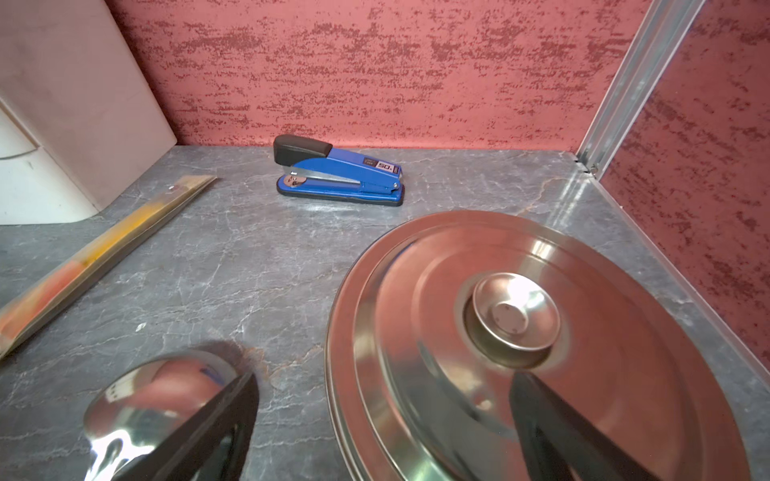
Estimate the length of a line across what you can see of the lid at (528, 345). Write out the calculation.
Real size ≈ 25.2 cm
Edge pixels: (326, 346), (692, 345)
Size in pixels = √((692 − 326)² + (346 − 345)²) = 366 px
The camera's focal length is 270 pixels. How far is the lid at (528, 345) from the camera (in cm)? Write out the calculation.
Distance = focal length × real size / size in pixels = 270 × 25.2 / 366 = 18.6 cm
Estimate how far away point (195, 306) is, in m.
0.224
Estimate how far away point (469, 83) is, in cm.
37.8
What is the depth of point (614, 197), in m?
0.398
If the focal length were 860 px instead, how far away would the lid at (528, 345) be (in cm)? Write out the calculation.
Distance = focal length × real size / size in pixels = 860 × 25.2 / 366 = 59.2 cm
